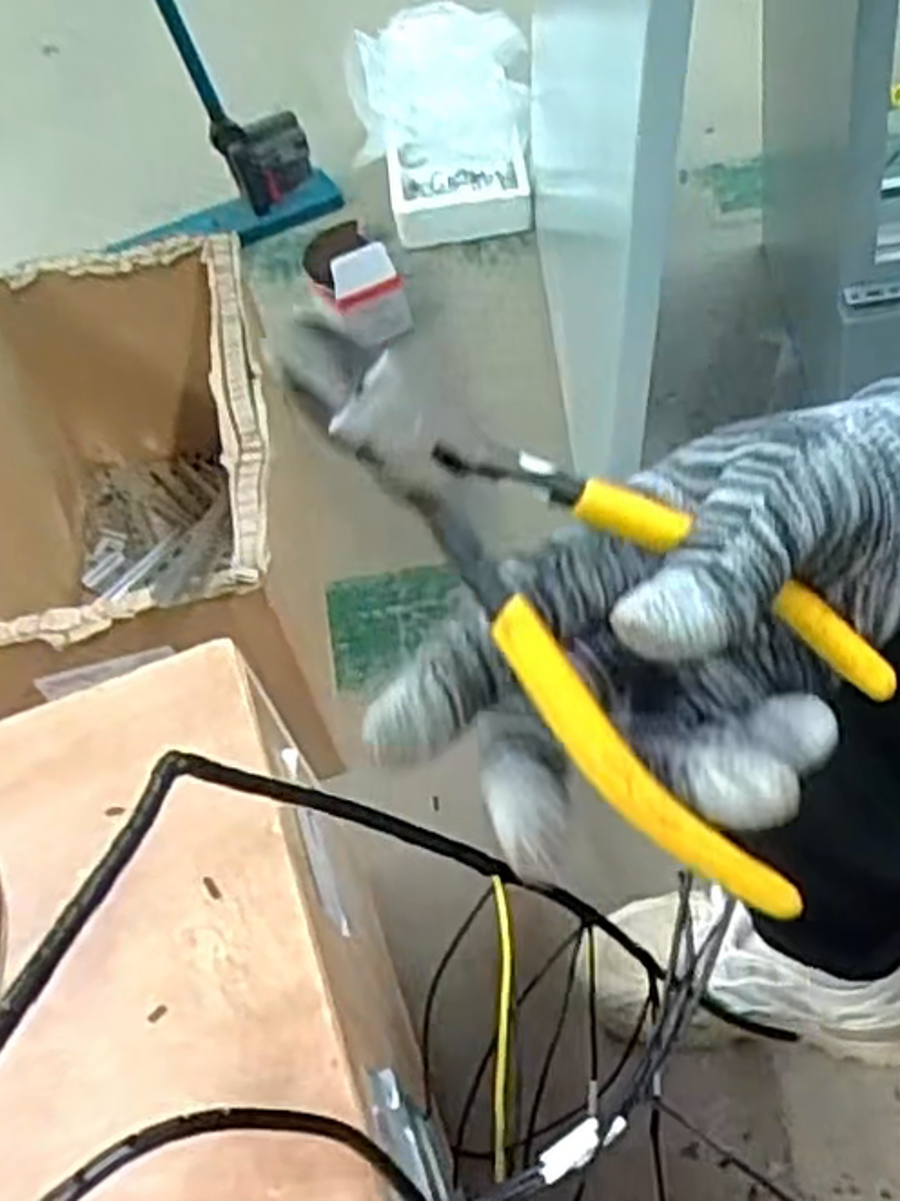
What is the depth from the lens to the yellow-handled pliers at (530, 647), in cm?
25.5
